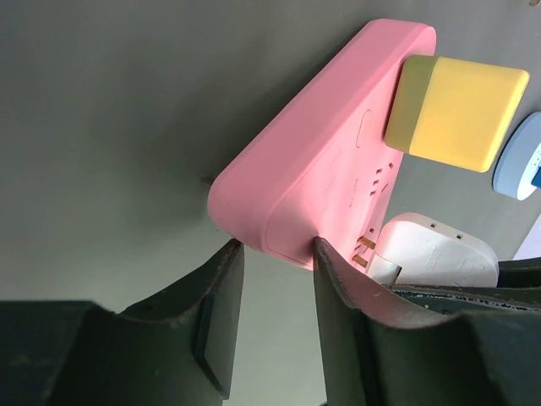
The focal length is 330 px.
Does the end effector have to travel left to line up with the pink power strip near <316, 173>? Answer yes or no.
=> No.
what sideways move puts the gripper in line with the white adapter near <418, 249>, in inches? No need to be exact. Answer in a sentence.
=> Measured sideways from the fingers, the position of the white adapter near <418, 249> is 3 in to the right.
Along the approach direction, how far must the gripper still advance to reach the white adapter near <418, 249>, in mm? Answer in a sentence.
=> The remaining forward travel before the fingers are even with the white adapter near <418, 249> is 6 mm.
